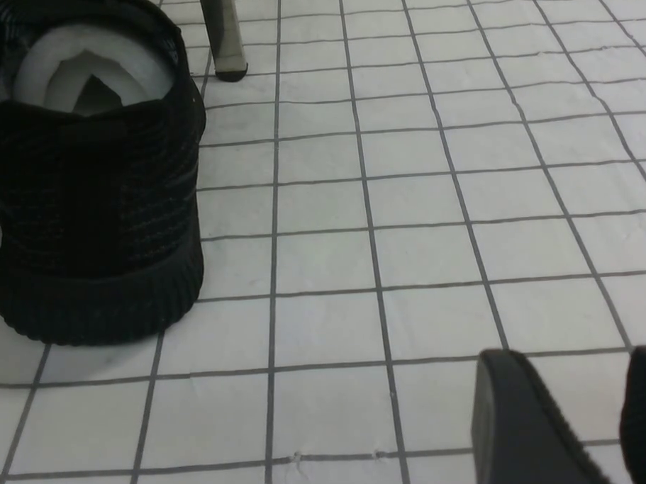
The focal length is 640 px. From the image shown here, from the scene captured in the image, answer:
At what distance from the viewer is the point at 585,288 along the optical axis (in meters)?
0.307

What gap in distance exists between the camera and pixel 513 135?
40.2cm

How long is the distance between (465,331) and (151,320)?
143 mm

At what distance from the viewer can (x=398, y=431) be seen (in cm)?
25.6

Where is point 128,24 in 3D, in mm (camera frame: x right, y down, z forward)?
(-91, -102, 302)

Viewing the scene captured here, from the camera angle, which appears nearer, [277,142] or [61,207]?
[61,207]

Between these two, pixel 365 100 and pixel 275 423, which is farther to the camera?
pixel 365 100

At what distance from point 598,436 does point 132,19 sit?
0.271m

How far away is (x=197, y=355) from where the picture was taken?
0.294 m

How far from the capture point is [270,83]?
472 mm

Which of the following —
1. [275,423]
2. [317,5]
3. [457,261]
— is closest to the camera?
[275,423]

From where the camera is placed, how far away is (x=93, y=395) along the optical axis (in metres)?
0.280

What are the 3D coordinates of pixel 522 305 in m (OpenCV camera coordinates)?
(0.094, 0.030, 0.302)

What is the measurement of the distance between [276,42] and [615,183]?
284 mm

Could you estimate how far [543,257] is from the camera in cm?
32.3

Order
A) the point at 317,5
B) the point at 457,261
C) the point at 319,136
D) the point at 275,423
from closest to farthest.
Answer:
the point at 275,423, the point at 457,261, the point at 319,136, the point at 317,5

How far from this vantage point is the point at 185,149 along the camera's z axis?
0.293 m

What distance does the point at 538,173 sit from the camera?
373mm

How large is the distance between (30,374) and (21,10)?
166 millimetres

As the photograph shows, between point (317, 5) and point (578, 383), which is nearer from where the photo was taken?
point (578, 383)

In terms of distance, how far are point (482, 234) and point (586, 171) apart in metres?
0.083

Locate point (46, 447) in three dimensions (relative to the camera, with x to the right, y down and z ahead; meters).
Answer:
(-0.114, 0.085, 0.264)

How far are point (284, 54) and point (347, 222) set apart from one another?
20.8cm
